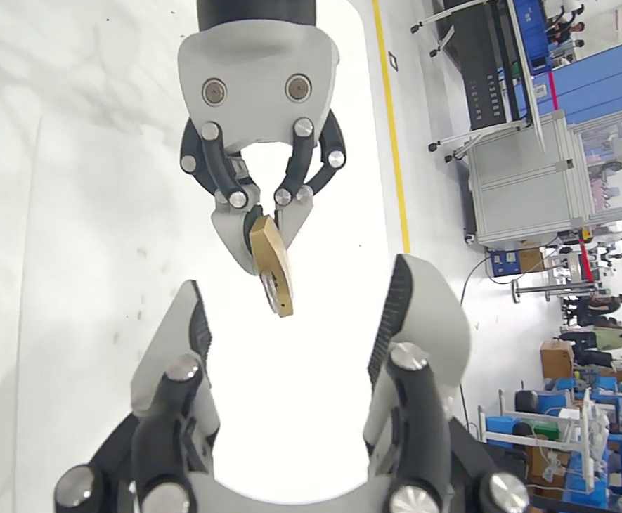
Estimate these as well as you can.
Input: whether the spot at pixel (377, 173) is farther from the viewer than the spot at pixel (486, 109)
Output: no
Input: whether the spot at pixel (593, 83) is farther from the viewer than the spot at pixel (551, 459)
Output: yes
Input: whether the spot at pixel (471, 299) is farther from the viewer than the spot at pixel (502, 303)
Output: no
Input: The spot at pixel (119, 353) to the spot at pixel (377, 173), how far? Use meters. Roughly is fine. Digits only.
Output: 0.5
